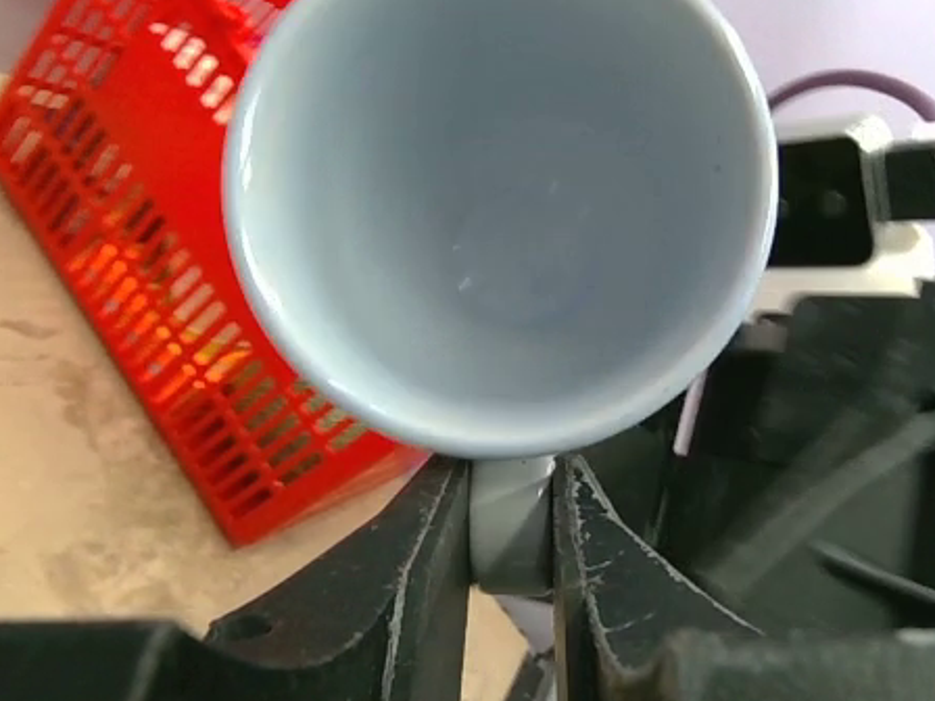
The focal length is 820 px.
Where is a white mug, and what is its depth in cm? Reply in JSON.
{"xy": [499, 151], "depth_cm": 15.5}
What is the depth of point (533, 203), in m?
0.159
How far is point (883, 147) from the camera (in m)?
0.235
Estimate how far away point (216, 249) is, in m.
0.537
